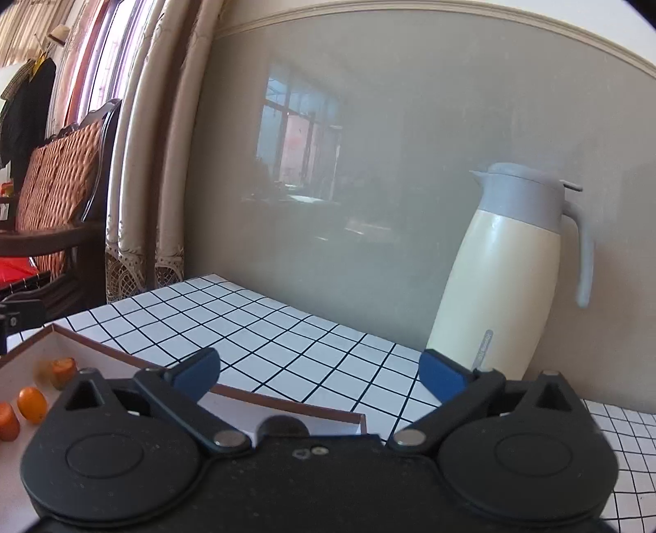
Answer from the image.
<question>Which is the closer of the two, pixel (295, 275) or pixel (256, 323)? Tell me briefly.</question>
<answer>Pixel (256, 323) is in front.</answer>
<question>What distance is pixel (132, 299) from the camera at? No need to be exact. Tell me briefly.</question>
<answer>I'd say 426 millimetres.</answer>
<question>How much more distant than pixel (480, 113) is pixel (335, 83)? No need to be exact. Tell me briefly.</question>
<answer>It's 89 millimetres farther away.</answer>
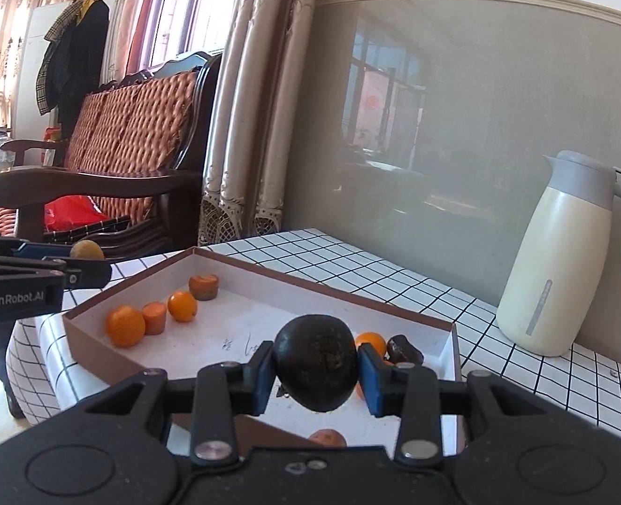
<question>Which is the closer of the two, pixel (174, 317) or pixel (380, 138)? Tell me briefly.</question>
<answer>Pixel (174, 317) is in front.</answer>
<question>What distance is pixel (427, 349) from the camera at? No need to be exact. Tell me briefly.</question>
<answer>I'd say 364 millimetres.</answer>
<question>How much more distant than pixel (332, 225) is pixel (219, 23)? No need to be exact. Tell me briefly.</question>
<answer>It's 422 millimetres farther away.</answer>
